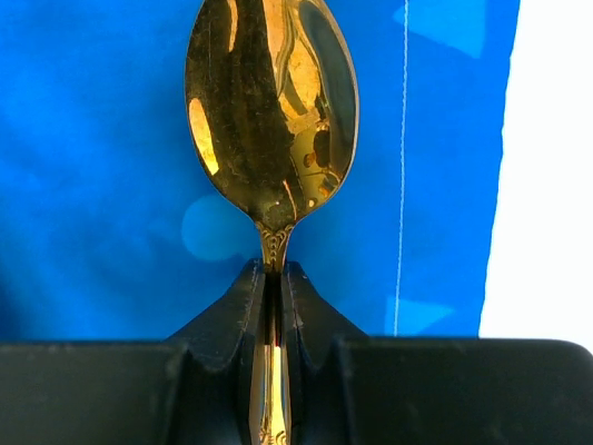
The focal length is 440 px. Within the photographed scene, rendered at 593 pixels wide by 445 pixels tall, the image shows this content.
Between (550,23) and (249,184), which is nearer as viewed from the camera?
(249,184)

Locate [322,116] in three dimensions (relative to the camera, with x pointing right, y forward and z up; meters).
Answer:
(0.006, 0.111, 0.027)

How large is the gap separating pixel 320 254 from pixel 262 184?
0.048 m

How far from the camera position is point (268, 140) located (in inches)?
4.39

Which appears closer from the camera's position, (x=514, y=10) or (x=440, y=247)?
(x=514, y=10)

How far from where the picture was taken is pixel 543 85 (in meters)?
0.165

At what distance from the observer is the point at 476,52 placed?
0.475 feet

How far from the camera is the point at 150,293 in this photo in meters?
0.138

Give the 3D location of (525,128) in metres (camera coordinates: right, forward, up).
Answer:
(0.087, 0.169, 0.036)

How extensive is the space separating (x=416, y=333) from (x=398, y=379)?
16.7cm

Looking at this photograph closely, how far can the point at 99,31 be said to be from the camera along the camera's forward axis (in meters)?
0.104

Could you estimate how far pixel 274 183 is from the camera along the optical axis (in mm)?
116

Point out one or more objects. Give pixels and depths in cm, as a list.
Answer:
- gold spoon (273, 96): 10.7 cm

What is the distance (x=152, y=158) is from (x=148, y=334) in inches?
2.37

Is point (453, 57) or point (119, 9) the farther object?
point (453, 57)

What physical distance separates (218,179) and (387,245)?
0.075 meters

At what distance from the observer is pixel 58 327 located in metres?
0.132

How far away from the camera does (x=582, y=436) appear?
1.21 inches
